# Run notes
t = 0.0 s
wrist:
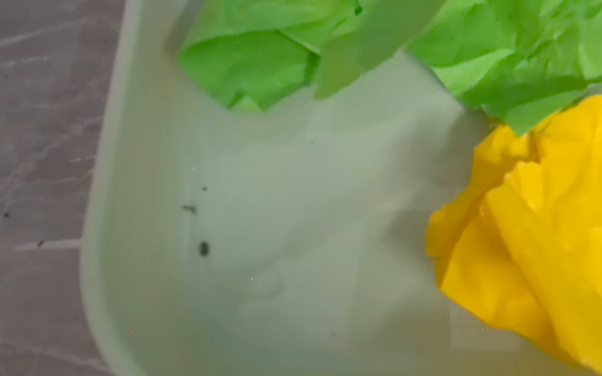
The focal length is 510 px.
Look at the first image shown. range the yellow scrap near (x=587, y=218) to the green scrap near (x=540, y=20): 4 cm
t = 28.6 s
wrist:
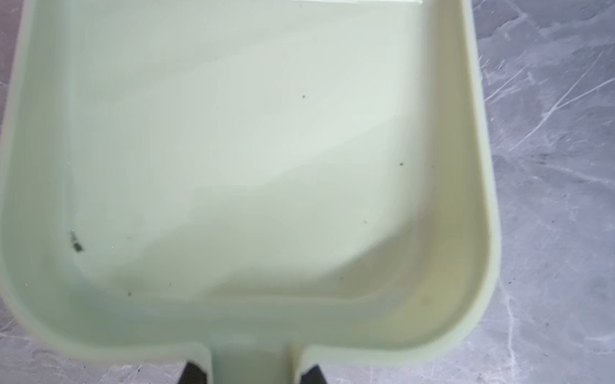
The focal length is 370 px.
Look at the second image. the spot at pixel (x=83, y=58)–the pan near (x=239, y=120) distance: 5 cm
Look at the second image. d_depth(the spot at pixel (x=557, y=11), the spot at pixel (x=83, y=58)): 23 cm
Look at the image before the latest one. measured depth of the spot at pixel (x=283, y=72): 11 cm
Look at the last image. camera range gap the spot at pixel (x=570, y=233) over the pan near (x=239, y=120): 19 cm
